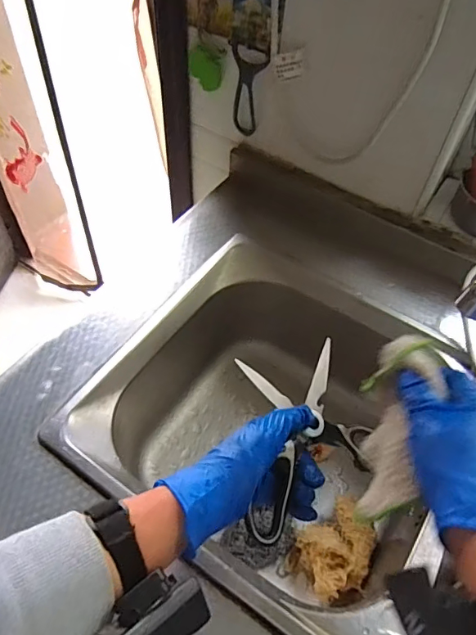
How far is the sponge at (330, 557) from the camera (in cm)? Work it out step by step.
Edges: (306, 580), (373, 525)
Physical size: about 11.2 cm
Size in the image = sqrt((373 - 306)^2 + (580 - 525)^2) = 87 px
Focal length: about 480 px
Distance = focal length * physical size / size in the image = 480 * 11.2 / 87 = 61.8 cm
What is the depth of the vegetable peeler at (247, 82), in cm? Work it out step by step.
Edges: (239, 43), (242, 135)
Physical size: about 13.3 cm
Size in the image = sqrt((242 - 239)^2 + (135 - 43)^2) = 92 px
Distance = focal length * physical size / size in the image = 480 * 13.3 / 92 = 69.4 cm
